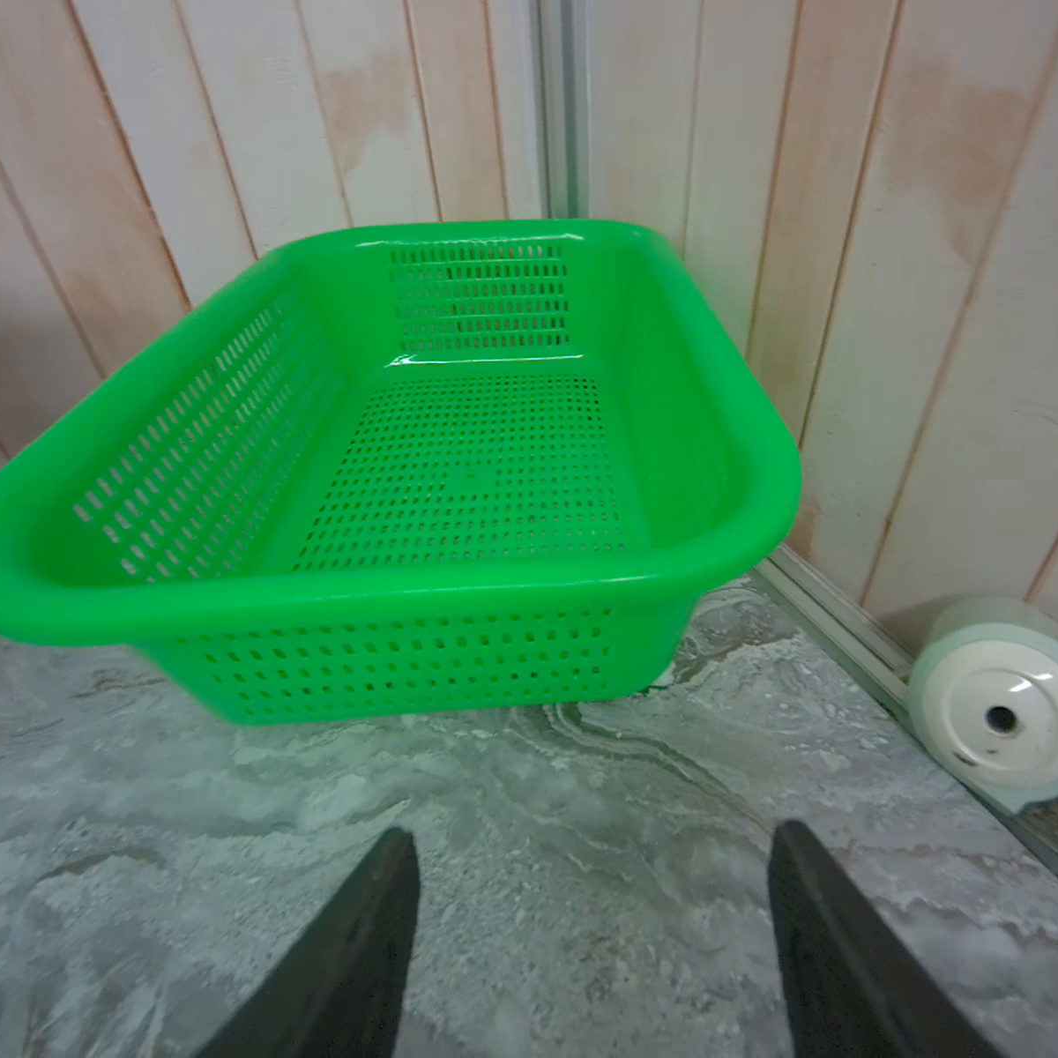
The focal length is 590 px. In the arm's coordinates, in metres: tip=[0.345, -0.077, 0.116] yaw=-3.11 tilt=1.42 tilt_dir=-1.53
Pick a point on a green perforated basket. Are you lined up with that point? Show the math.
Green perforated basket: pixel (423, 659)
Where the gripper would land if lowered vertically: below the image
Error right in the image ≈ -0.062 m
Error up in the image ≈ 0.090 m
Image right, in the arm's axes = (cos(yaw), sin(yaw)) = (cos(-3.11), sin(-3.11)) = (-1.000, -0.032)
Image up, in the arm's axes = (-sin(yaw), cos(yaw)) = (0.032, -1.000)
Move = error right × image right + error up × image up = -0.062 × (-1.000, -0.032) + 0.090 × (0.032, -1.000) = (0.065, -0.088) m
Target = tip + move = (0.345, -0.077) + (0.065, -0.088) = (0.410, -0.165) m
Distance to move = √(0.065² + (-0.088)²) = 0.109 m
Lined up (within 0.02 m)? 0.109 ≥ 0.02, so no
